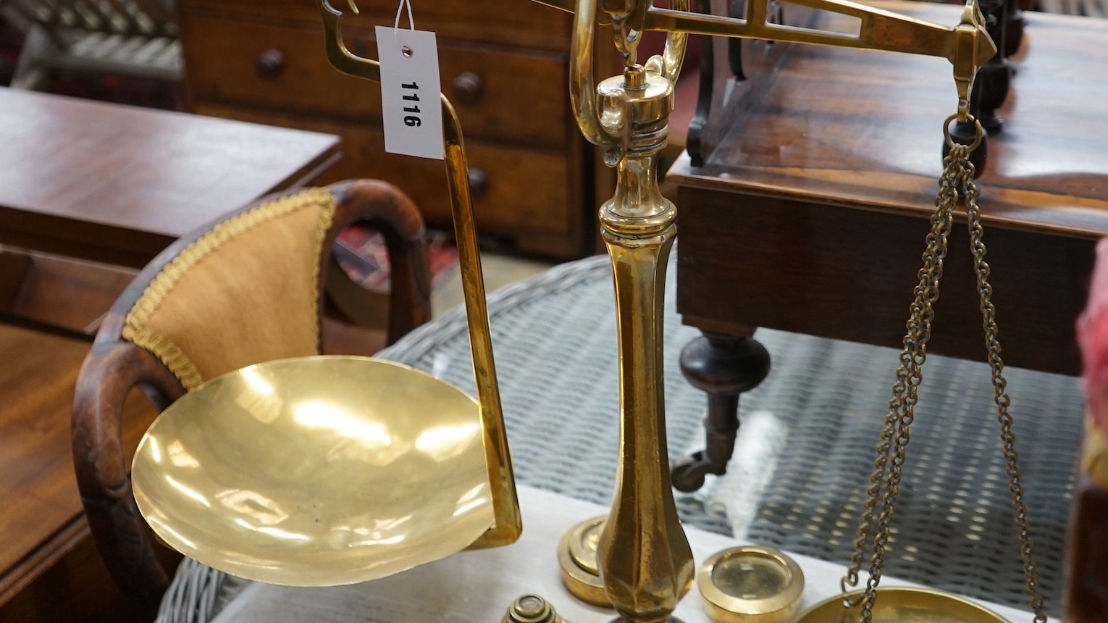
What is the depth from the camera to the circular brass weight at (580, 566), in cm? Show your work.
Edges: (595, 516), (600, 605)
True size across the line of sight ~ 6.1 cm
Size in the image = sqrt((600 - 595)**2 + (605 - 516)**2) = 89 px
Focal length ~ 1420 px
Depth = focal length * true size / size in the image = 1420 * 6.1 / 89 = 97.3 cm
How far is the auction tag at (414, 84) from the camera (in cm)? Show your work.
Edges: (406, 28), (417, 156)
True size across the line of sight ~ 7.3 cm
Size in the image = sqrt((417 - 406)**2 + (156 - 28)**2) = 128 px
Depth = focal length * true size / size in the image = 1420 * 7.3 / 128 = 81.0 cm
